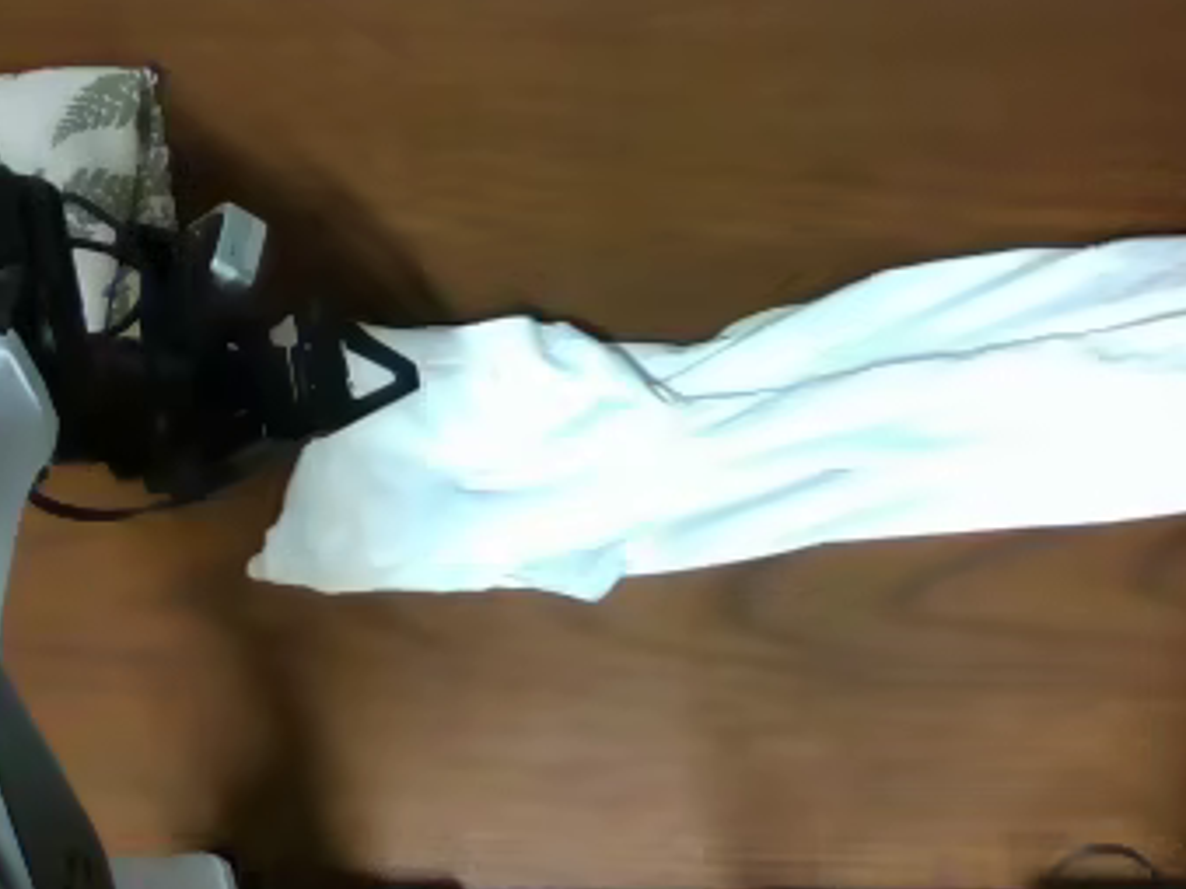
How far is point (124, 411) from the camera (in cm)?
71.2
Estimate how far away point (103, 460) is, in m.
0.735
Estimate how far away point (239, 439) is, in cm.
74.4
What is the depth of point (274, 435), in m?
0.739
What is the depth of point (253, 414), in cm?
73.8
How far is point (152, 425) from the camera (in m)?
0.724
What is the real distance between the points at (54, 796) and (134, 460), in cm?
27.8
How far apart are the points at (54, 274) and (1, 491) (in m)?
0.177
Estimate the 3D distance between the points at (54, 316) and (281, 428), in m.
0.135
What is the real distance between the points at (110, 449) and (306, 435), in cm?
8.7
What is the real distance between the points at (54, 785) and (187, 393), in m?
0.285
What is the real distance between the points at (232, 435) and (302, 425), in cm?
3.4
